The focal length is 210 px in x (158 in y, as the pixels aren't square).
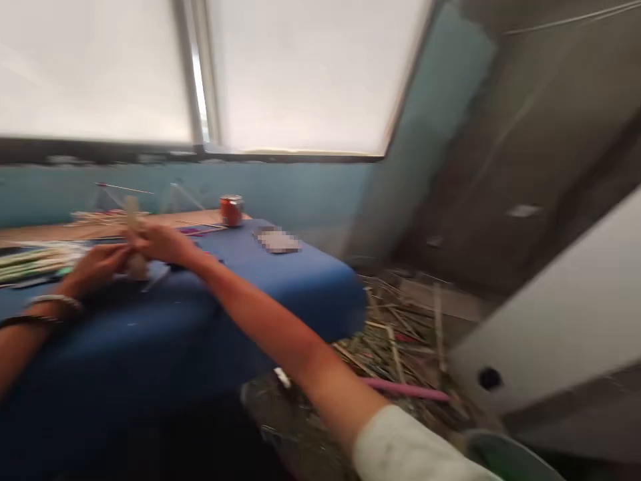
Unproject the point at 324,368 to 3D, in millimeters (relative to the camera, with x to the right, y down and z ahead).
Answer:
(3, 178, 227)

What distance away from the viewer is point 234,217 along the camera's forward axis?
1.820 feet

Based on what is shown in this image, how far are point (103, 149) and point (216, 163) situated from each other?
324 mm

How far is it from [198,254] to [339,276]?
24.8 cm

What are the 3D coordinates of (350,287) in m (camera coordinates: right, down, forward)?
(0.051, 0.116, 0.411)

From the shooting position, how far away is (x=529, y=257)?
1733 mm

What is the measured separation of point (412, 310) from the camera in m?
1.45

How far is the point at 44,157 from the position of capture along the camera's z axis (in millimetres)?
442

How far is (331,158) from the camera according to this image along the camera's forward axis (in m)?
1.06

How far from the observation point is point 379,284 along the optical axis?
1.40 metres

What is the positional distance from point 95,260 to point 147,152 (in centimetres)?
52.3

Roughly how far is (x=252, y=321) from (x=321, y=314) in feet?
0.45

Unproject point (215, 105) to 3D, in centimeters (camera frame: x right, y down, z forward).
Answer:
(-32.6, -56.1, 60.8)

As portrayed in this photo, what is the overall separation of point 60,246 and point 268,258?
0.41m

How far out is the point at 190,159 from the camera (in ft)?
2.09

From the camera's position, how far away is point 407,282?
1.64 meters

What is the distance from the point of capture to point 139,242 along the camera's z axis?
0.897 feet
